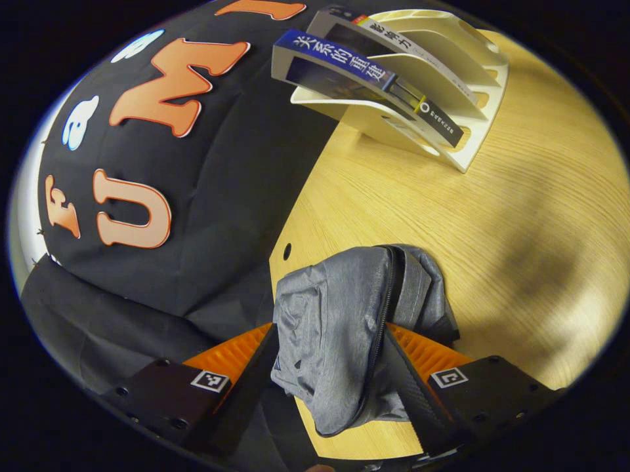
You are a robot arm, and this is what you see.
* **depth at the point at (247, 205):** 65.7 cm
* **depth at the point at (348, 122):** 29.9 cm
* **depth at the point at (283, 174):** 64.2 cm
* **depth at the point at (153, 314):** 74.6 cm
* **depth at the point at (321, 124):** 57.6 cm
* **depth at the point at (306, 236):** 53.5 cm
